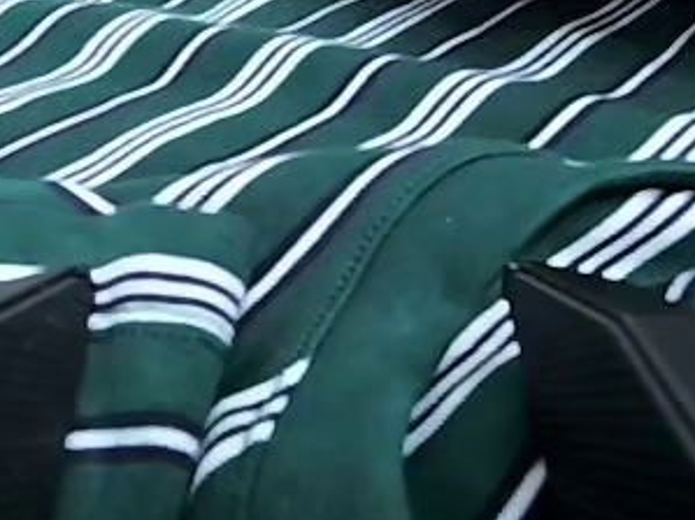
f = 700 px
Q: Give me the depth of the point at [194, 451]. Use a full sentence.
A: Looking through the camera, the point at [194, 451] is about 91mm away.
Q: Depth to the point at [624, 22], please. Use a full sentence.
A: The camera sees the point at [624, 22] at a depth of 192mm.
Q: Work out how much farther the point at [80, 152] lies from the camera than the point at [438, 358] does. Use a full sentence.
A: The extra depth of the point at [80, 152] over the point at [438, 358] is 40mm.
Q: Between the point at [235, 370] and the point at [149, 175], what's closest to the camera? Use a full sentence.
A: The nearer to the camera, of the point at [235, 370] and the point at [149, 175], is the point at [235, 370].
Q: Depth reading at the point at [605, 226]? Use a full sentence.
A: In camera coordinates, the point at [605, 226] has a depth of 127mm.
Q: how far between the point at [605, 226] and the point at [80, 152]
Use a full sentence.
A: The real-world distance between the point at [605, 226] and the point at [80, 152] is approximately 103mm.
